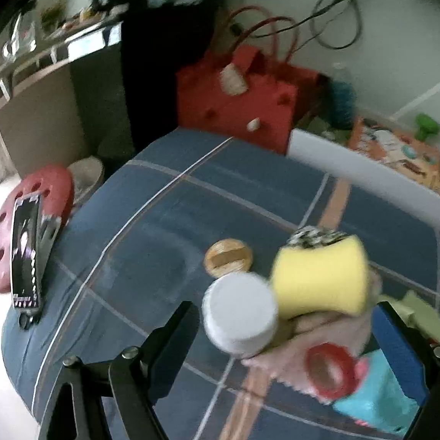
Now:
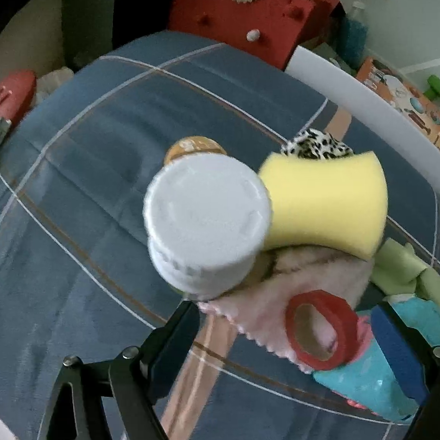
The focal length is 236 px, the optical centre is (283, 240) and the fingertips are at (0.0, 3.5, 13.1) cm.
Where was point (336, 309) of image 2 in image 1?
[337, 355]
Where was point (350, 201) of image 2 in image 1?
[339, 278]
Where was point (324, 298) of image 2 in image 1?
[329, 348]
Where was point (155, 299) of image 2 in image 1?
[211, 360]
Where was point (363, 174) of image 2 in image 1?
[346, 255]
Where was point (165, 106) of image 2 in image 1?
[195, 212]
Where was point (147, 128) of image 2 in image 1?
[185, 233]
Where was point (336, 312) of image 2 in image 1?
[337, 357]
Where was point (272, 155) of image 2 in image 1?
[282, 250]
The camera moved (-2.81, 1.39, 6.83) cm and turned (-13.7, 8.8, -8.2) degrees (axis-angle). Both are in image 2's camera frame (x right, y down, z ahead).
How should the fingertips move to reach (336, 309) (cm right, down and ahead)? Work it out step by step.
In image 1: (337, 355)
Lens distortion: noticeable, but triangulation still works here
With the camera's turn undone = (337, 355) rotated by (13.7, -8.8, 8.2) degrees = (286, 293)
Shift in x = 286 − 336 = -50 px
Pixels from centre = 286 − 283 = 3 px
Depth = (focal length × move right − pixels from centre × move ahead) ÷ shift = (236 × (-2.81) − 3 × 6.83) ÷ (-50) = (-663.16 − 20.49) ÷ (-50) = -683.65 ÷ (-50) = 13.7 cm
Right of the camera ≈ 3.3 cm
Down from the camera ≈ 4.3 cm
Offset = (right, down, depth) − fingertips = (3.3, 4.3, 13.7) − (0.0, 3.5, 13.1) = (3.3, 0.8, 0.6) cm
Would the fingertips close on that exact spot? maybe
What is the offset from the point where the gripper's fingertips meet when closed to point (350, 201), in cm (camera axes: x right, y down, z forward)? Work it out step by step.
In image 1: (339, 278)
Lens distortion: small
With the camera's turn undone = (339, 278) rotated by (13.7, -8.8, 8.2) degrees = (300, 226)
Shift in x = 300 − 350 = -50 px
Pixels from centre = 300 − 283 = 17 px
Depth = (focal length × move right − pixels from centre × move ahead) ÷ shift = (236 × (-2.81) − 17 × 6.83) ÷ (-50) = (-663.16 − 116.11) ÷ (-50) = -779.27 ÷ (-50) = 15.6 cm
Right of the camera ≈ 4.6 cm
Down from the camera ≈ -2.7 cm
Offset = (right, down, depth) − fingertips = (4.6, -2.7, 15.6) − (0.0, 3.5, 13.1) = (4.6, -6.2, 2.5) cm
Would the fingertips close on that exact spot? no
